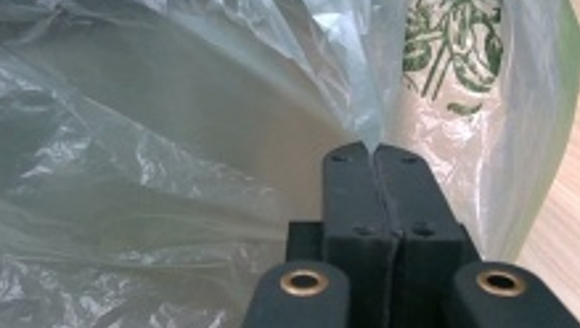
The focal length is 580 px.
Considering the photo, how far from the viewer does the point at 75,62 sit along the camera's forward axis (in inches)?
3.59

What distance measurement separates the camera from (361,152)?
10.5 cm

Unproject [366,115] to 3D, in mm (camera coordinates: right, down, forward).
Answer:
(14, -9, 102)

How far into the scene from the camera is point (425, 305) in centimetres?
7.8

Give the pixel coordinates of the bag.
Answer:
[157,101]

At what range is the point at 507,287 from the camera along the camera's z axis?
69 mm

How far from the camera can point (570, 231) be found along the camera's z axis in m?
0.349

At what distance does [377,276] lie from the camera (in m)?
0.077

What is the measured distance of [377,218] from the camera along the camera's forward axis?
0.082 metres

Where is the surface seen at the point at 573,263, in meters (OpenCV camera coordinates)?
(0.167, 0.058, 0.331)

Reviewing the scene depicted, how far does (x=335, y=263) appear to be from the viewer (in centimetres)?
7.7
